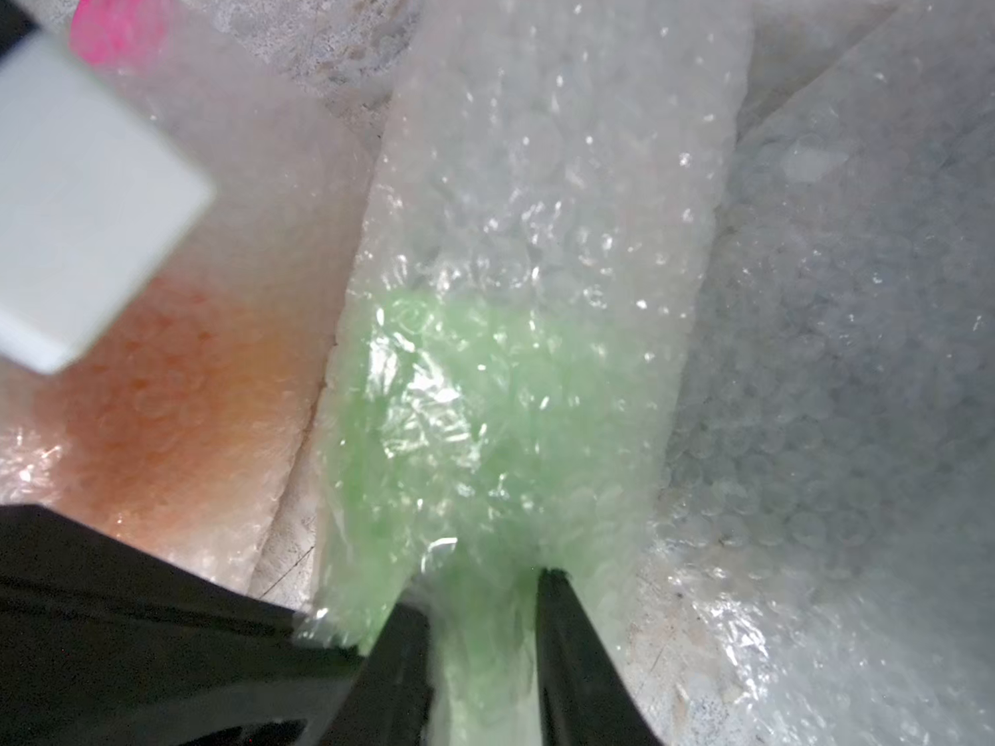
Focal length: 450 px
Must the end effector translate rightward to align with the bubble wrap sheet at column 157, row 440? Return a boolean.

False

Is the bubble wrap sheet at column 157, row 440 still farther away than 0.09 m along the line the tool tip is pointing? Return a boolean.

False

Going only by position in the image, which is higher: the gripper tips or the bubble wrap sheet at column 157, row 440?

The bubble wrap sheet at column 157, row 440

